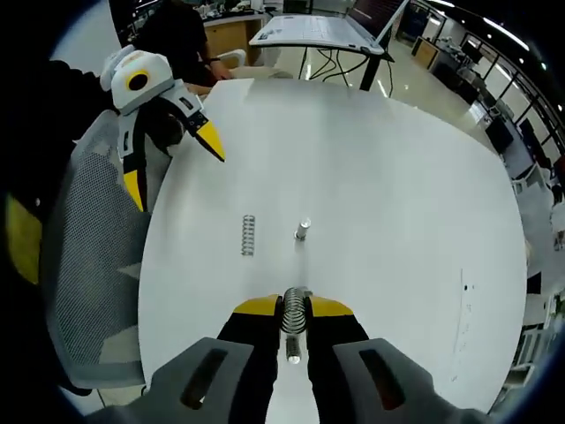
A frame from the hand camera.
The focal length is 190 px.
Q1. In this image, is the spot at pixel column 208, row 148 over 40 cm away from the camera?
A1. no

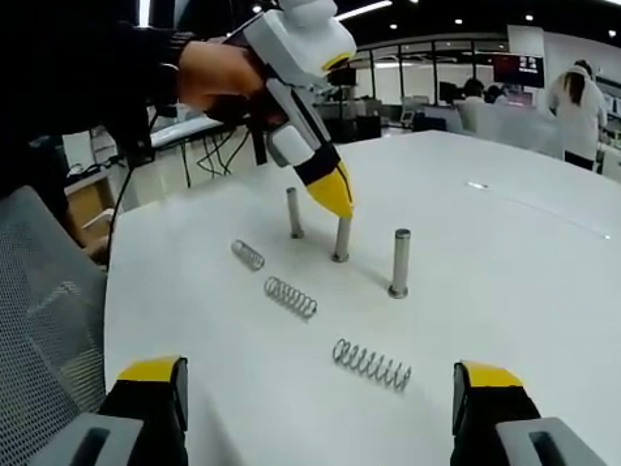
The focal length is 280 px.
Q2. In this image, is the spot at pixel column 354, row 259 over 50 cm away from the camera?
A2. no

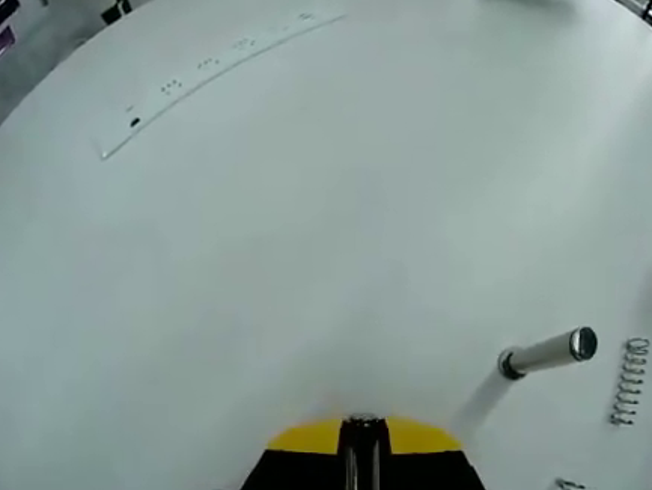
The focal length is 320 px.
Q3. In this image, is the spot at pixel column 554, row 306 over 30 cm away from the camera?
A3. no

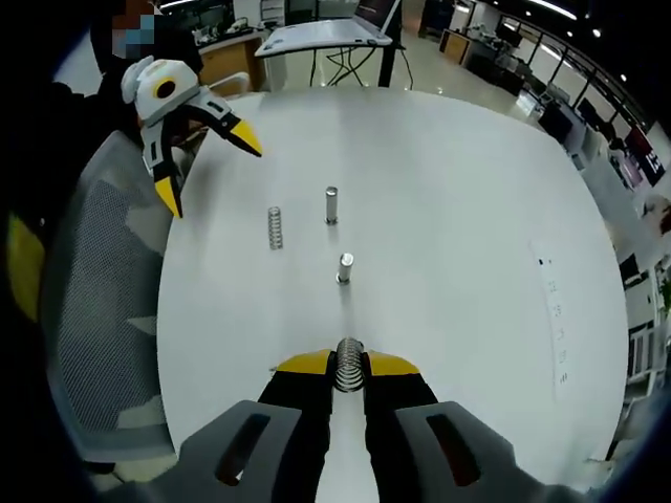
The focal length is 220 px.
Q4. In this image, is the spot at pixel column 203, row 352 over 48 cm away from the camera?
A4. no

